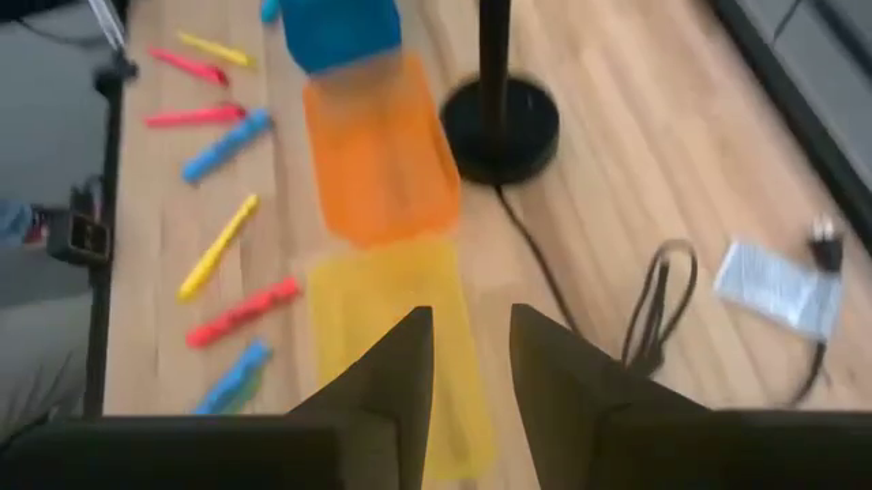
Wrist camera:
Would a small pan to the right move the red marker at (282,291) closer to the edge of the picture?

yes

Say the red marker at (282,291) is blown leftward. Does it drift toward the middle or the edge of the image?

the edge

Would a leftward sideways sweep of the gripper, in the camera's view, be the direction that could clip the yellow marker at (205,267)?

yes

If you kept only the pixel columns with index above width / 2, would the yellow marker at (205,267) still be visible?

no

